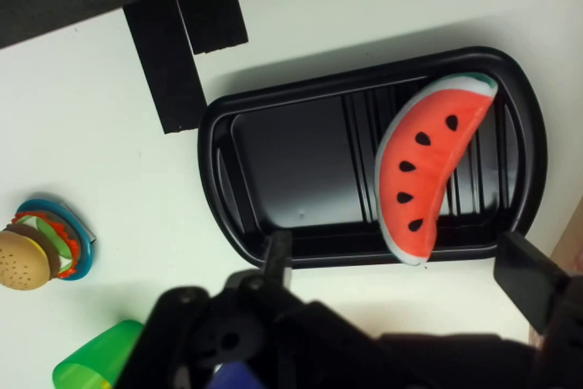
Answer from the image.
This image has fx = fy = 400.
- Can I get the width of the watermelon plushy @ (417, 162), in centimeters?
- Maybe 5.3 centimeters.
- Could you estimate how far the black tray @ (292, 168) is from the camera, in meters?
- 0.338 meters from the camera.
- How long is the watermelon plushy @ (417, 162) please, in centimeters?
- Probably 12.6 centimeters.
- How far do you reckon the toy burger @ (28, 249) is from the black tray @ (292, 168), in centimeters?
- 27.1 centimeters
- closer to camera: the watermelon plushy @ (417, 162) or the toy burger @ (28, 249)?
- I'd say the watermelon plushy.
